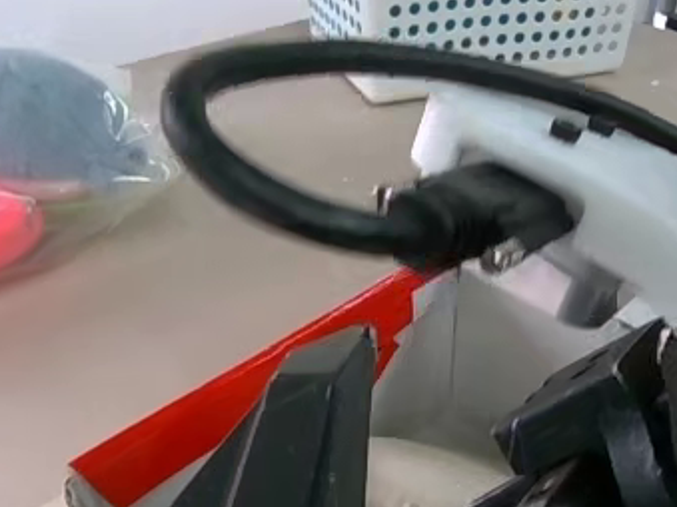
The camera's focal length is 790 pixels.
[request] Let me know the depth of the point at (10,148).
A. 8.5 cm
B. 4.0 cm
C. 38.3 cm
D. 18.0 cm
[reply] C
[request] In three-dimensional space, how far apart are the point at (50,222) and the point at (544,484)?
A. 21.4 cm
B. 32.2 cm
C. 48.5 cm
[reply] B
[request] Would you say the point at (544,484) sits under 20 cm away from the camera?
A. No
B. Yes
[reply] B
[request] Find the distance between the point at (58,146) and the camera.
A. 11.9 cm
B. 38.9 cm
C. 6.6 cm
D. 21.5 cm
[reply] B
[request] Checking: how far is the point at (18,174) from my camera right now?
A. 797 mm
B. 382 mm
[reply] B
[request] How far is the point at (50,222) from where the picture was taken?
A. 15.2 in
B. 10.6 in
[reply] A
